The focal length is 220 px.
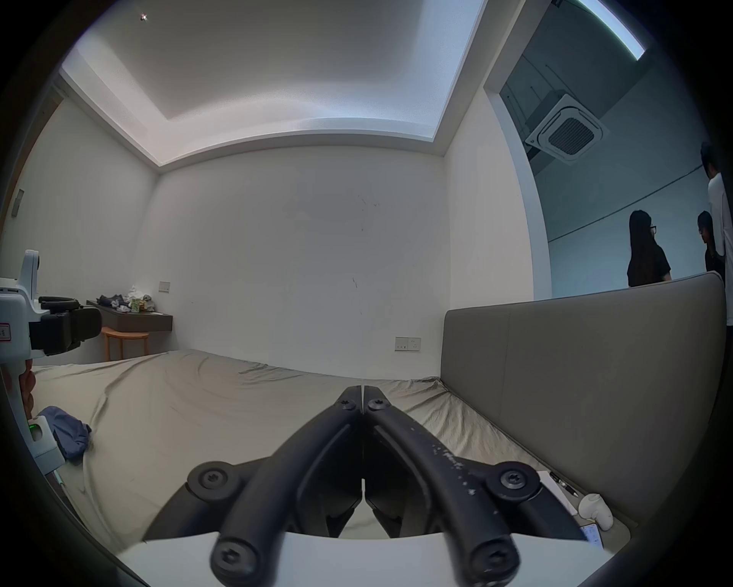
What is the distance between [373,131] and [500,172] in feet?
3.872

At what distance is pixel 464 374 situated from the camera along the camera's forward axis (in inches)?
40.16

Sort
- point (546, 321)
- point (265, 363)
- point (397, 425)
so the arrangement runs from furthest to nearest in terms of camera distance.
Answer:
point (265, 363) > point (546, 321) > point (397, 425)

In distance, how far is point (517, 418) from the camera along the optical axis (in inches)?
21.37

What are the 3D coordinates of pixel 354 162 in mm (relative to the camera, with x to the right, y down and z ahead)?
(-100, -1101, 1609)

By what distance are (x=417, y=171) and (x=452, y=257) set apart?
806mm

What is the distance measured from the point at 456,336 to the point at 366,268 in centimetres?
74.7

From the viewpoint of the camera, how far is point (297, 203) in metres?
1.556

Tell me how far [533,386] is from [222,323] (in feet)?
6.208

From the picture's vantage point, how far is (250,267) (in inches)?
58.69

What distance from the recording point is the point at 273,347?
4.693 feet

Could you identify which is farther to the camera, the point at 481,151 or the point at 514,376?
the point at 481,151

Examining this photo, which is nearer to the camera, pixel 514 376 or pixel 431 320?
pixel 514 376

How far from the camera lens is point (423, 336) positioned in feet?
4.786

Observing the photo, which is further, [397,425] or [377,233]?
[377,233]

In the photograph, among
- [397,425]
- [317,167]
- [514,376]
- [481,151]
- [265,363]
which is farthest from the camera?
[317,167]

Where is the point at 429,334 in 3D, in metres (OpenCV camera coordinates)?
(0.440, 0.280, 1.460)

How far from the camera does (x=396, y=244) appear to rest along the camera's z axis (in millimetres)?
1529

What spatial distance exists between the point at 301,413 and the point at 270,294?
94.9cm

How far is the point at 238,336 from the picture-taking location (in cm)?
143.2

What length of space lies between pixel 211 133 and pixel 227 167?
2.166 feet

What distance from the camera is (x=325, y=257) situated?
1.509 meters

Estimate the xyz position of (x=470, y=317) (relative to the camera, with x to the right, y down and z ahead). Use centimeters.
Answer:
(53.5, 12.0, 103.7)
